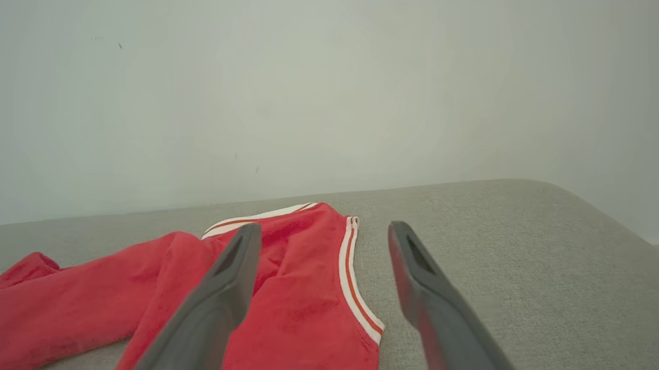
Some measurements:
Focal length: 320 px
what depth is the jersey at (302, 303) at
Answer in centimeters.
24.0 centimeters or so.
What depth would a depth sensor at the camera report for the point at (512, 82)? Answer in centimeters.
Estimated at 56.5 centimeters.
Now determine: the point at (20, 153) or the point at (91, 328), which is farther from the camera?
Probably the point at (20, 153).
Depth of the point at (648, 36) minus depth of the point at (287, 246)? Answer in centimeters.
By about 22.2 centimeters.
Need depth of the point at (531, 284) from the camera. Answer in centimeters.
Approximately 26.7 centimeters.
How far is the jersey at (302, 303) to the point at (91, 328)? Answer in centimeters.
Approximately 16.6 centimeters.
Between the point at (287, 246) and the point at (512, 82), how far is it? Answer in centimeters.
Estimated: 50.1 centimeters.
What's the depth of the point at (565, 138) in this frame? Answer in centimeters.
Roughly 59.4 centimeters.
